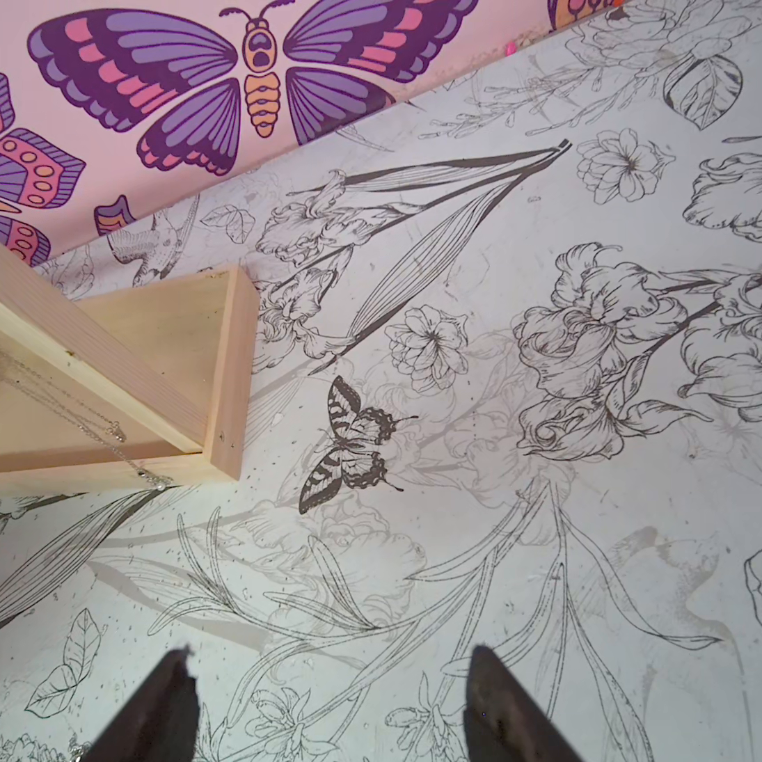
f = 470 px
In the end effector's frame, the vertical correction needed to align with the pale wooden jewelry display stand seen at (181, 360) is 49 mm down.
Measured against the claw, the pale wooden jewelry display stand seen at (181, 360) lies left.
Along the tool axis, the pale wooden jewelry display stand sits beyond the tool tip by 295 mm.
